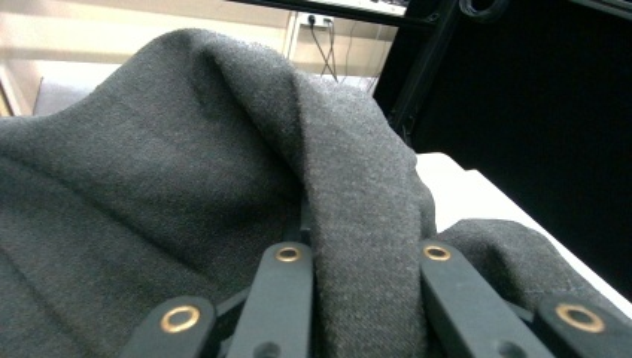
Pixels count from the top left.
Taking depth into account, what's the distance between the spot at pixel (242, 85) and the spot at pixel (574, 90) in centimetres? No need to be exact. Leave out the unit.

133

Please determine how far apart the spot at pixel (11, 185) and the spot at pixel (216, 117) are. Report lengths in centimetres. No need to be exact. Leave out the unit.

10

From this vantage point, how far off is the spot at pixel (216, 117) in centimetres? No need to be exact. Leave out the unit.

14

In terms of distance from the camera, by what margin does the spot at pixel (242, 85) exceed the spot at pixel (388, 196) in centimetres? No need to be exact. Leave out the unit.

3

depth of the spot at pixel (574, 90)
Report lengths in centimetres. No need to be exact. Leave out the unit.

107

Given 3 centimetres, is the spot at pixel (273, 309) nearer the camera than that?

No.

